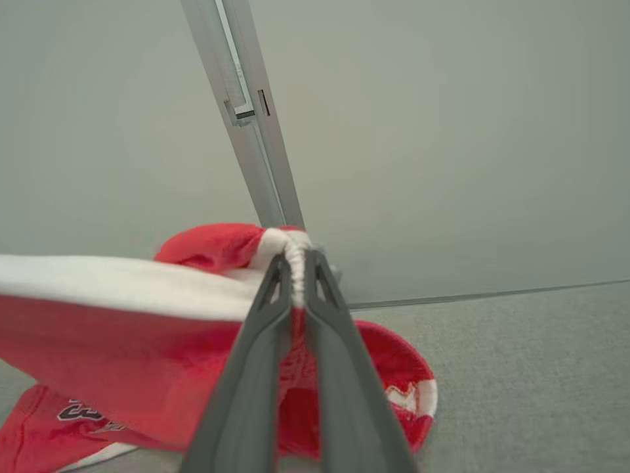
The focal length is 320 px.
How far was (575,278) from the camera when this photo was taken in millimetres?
595

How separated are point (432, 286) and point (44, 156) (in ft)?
2.285

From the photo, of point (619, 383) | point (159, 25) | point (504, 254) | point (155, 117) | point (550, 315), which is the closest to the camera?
point (619, 383)

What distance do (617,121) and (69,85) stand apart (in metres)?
0.741

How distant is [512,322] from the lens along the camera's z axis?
0.806 ft

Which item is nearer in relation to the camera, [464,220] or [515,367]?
[515,367]

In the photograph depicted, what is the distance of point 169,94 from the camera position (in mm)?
419

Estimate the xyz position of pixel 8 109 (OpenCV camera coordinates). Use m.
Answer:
(-0.449, -0.188, 0.422)

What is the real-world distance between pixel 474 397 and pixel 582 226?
484mm

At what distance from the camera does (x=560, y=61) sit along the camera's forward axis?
1.335 feet

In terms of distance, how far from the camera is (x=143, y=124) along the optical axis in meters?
0.439

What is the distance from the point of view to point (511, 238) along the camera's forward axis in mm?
555

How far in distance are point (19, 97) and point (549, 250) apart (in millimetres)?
857

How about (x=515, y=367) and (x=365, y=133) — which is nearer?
(x=515, y=367)

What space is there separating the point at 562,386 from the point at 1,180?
75.3cm

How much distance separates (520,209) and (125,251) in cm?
67.4

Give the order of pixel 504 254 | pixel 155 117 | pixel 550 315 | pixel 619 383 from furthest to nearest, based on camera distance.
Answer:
pixel 504 254 > pixel 155 117 > pixel 550 315 > pixel 619 383

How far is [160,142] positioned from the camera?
17.93 inches

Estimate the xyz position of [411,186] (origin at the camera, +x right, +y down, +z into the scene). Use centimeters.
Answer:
(14.7, -7.6, 50.6)

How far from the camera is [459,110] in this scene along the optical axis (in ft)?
1.451

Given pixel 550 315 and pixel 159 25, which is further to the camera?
pixel 159 25

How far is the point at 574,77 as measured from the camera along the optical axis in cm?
41.7

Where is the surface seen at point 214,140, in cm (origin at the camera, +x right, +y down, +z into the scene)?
(-14.6, -13.9, 45.9)
